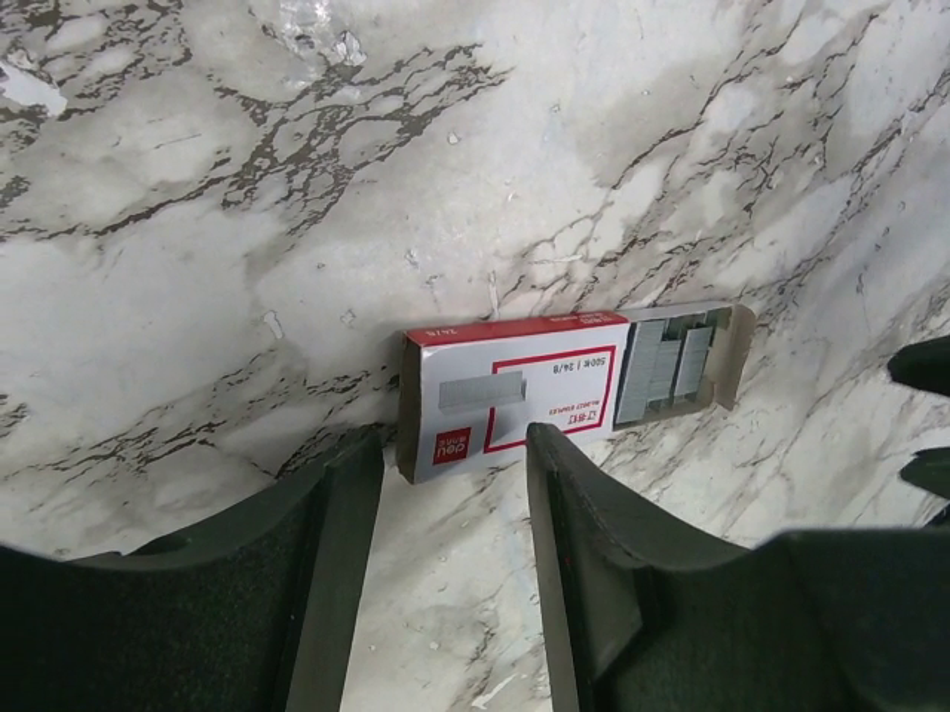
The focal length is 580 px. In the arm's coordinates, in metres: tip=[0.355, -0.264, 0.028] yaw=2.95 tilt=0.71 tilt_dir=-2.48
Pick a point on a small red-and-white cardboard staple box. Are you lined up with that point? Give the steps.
Small red-and-white cardboard staple box: at (505, 393)
Where the gripper would land, going straight down: (452, 436)
Error right in the picture ≈ 0.015 m
Error up in the picture ≈ 0.009 m
Picture right, in the arm's axes = (cos(yaw), sin(yaw)) = (cos(2.95), sin(2.95)) = (-0.982, 0.190)
Picture up, in the arm's axes = (-sin(yaw), cos(yaw)) = (-0.190, -0.982)
Move = error right · picture right + error up · picture up = 0.015 · (-0.982, 0.190) + 0.009 · (-0.190, -0.982) = (-0.016, -0.006) m
Target = tip + move = (0.355, -0.264) + (-0.016, -0.006) = (0.339, -0.270) m
Length of the move = √((-0.016)² + (-0.006)²) = 0.017 m
Lined up (within 0.02 m)? 0.017 < 0.02, so yes
